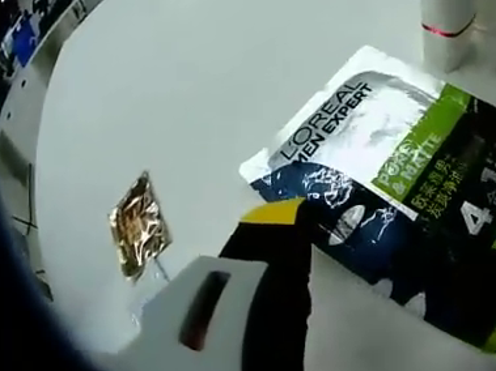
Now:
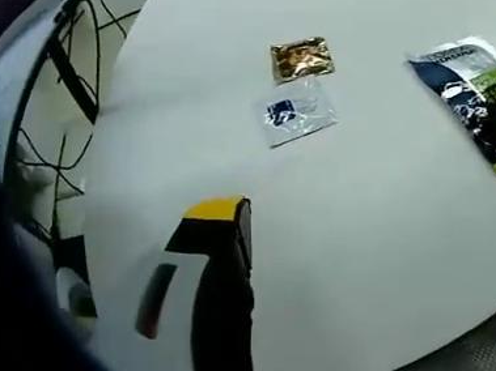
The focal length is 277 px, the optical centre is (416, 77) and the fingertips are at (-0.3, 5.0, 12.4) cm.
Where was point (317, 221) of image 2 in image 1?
out of view
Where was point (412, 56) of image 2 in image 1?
[256, 169]
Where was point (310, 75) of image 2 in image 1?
[152, 255]
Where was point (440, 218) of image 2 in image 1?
out of view
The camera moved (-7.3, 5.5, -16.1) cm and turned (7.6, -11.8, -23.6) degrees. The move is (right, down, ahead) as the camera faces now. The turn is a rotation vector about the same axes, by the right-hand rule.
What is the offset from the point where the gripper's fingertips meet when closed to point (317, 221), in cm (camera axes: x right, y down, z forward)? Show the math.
In image 1: out of view, so can't triangulate
Depth by eye: about 16.3 cm
Right of the camera: about -6.8 cm
Down from the camera: about 9.9 cm
Offset = (right, down, depth) - fingertips = (-6.8, 9.9, 16.3) - (-0.3, 5.0, 12.4) = (-6.5, 4.9, 3.9) cm
Would closing now pinch that exact spot? no
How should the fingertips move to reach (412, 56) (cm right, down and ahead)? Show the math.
In image 1: (256, 169)
Lens distortion: too large to triangulate
Depth by eye: about 30.8 cm
Right of the camera = (x - centre x) * depth / focal length = (412 - 416) * 30.8 / 277 = -0.4 cm
Down from the camera = (y - centre y) * depth / focal length = (56 - 77) * 30.8 / 277 = -2.3 cm
Offset = (right, down, depth) - fingertips = (-0.4, -2.3, 30.8) - (-0.3, 5.0, 12.4) = (-0.1, -7.3, 18.4) cm
Would closing now pinch that exact spot? no
